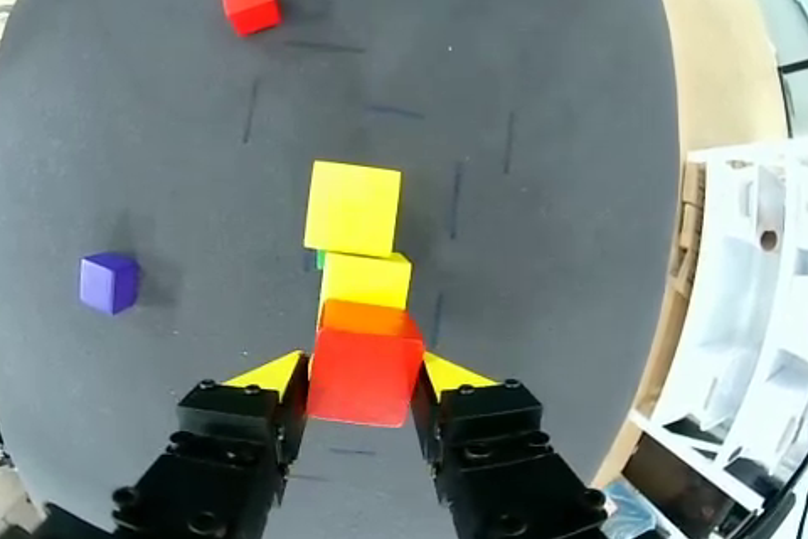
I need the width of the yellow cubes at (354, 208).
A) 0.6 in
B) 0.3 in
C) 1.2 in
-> C) 1.2 in
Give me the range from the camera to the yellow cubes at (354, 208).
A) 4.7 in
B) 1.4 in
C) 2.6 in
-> A) 4.7 in
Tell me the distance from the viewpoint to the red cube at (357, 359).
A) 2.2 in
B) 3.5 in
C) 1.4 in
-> B) 3.5 in
